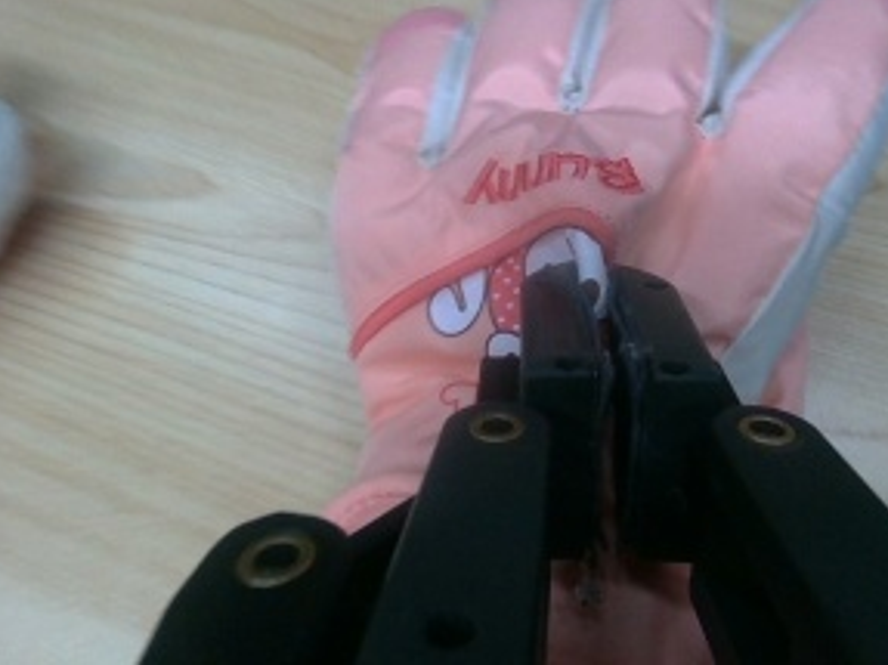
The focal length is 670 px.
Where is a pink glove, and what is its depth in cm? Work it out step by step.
Location: (561, 137)
Endpoints: (334, 236), (833, 245)
Size in pixels = sqrt((833 - 334)^2 + (245 - 236)^2) = 499 px
Real size: about 10.0 cm
Distance = focal length * real size / size in pixels = 670 * 10.0 / 499 = 13.4 cm
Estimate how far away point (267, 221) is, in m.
0.17
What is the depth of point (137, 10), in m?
0.20
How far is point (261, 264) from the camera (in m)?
0.16
